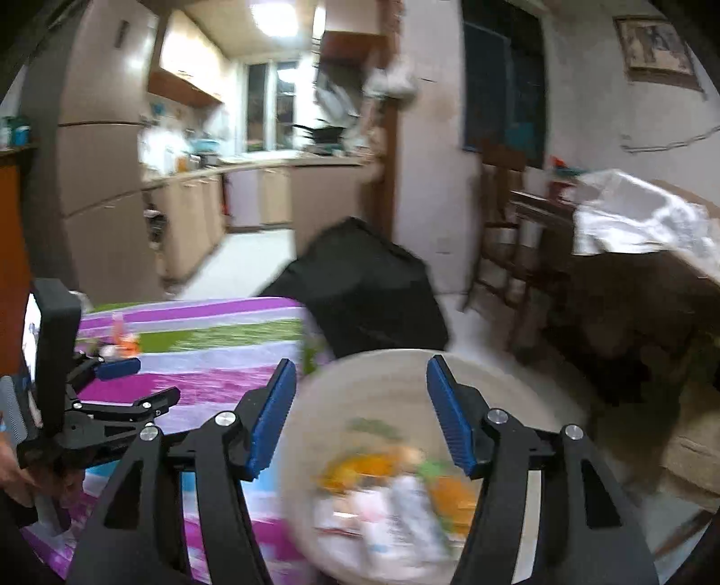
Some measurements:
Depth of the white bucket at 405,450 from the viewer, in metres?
0.35 meters
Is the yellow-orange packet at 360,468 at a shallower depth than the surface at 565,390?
Yes
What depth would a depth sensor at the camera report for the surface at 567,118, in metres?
1.22 meters
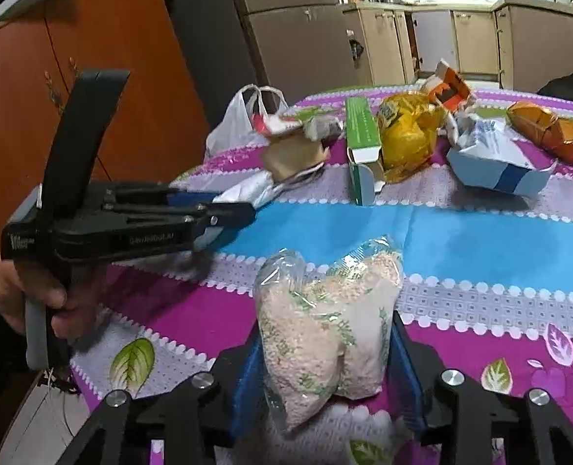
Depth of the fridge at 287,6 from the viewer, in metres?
0.79 meters
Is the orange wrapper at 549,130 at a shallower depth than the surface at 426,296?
No
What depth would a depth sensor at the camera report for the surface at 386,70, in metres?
1.70 meters
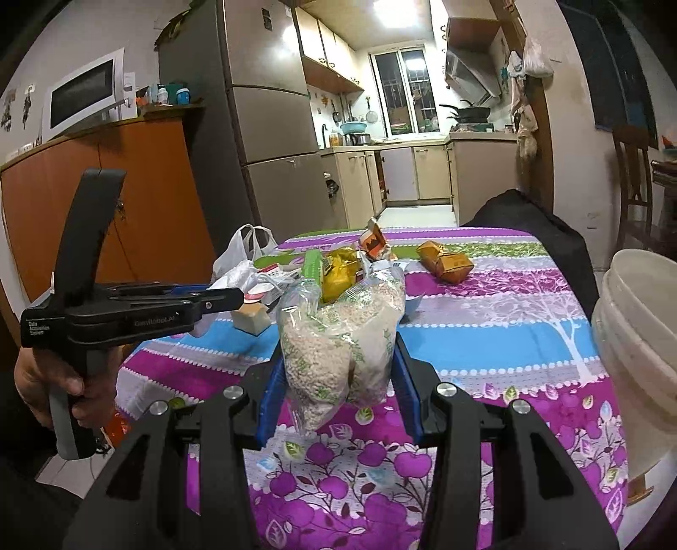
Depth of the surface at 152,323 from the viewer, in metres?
0.11 meters
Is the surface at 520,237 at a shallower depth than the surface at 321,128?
Yes
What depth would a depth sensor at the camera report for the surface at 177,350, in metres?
0.29 meters
